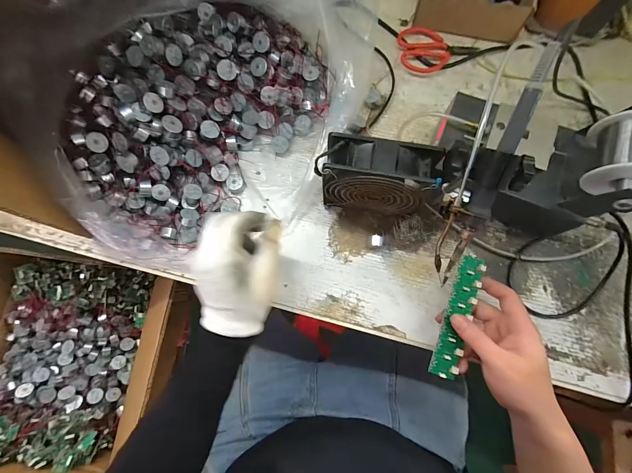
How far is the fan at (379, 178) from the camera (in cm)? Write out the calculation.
Edges: (314, 166), (441, 185)
Physical span ≈ 15.4 cm
Span in the image = √((441 − 314)² + (185 − 166)²) = 128 px
Focal length ≈ 280 px
Depth = focal length × physical span ÷ span in the image = 280 × 15.4 ÷ 128 = 33.7 cm
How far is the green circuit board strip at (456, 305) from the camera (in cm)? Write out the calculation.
Edges: (473, 255), (441, 377)
Physical span ≈ 14.2 cm
Span in the image = √((473 − 441)² + (377 − 255)²) = 126 px
Depth = focal length × physical span ÷ span in the image = 280 × 14.2 ÷ 126 = 31.6 cm
